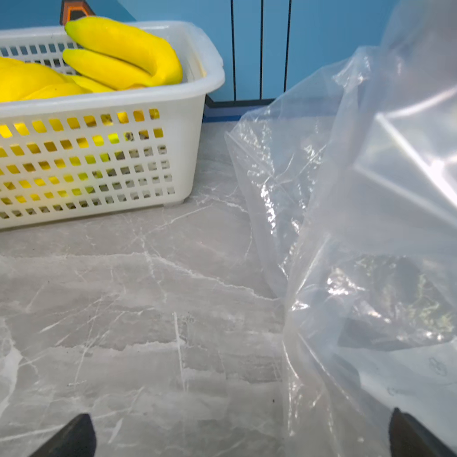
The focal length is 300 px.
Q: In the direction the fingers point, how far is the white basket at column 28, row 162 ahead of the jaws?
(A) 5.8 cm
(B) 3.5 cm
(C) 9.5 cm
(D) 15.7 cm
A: D
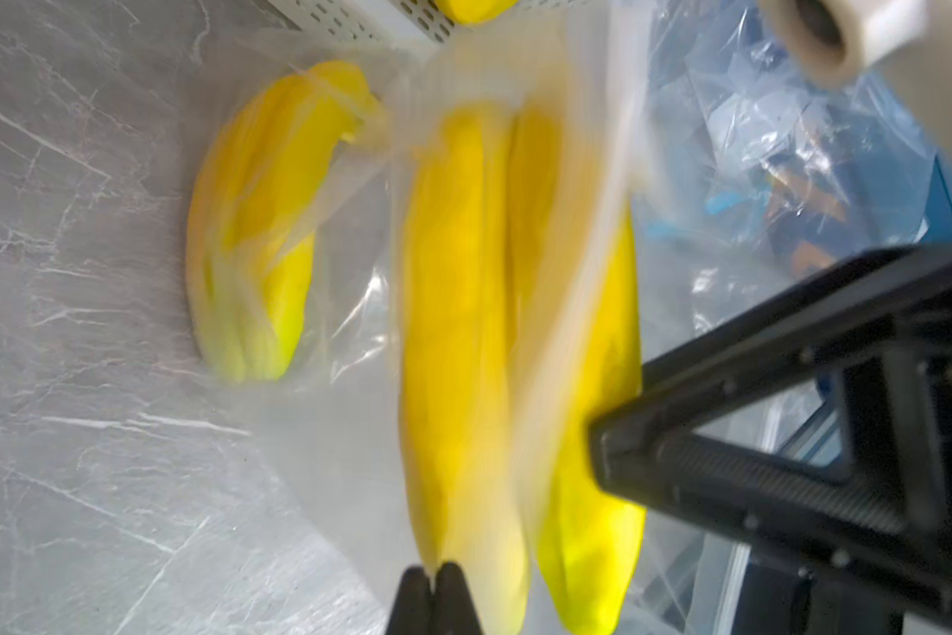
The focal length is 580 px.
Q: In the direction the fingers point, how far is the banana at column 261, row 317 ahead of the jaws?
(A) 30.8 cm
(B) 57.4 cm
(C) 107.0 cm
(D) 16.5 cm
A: D
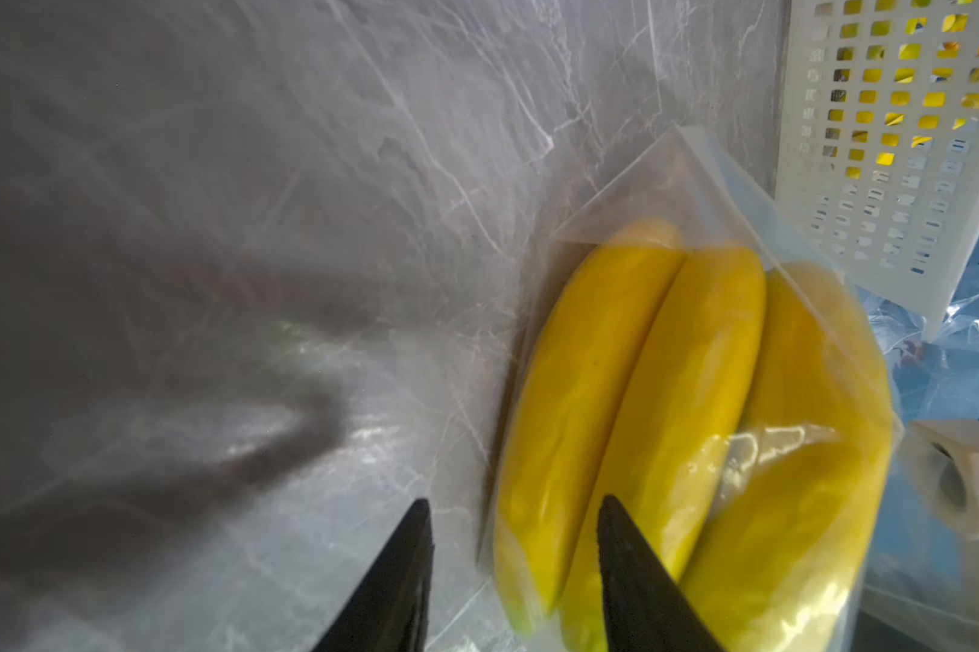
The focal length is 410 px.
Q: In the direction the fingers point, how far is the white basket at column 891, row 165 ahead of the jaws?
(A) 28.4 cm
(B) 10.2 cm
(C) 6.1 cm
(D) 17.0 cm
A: D
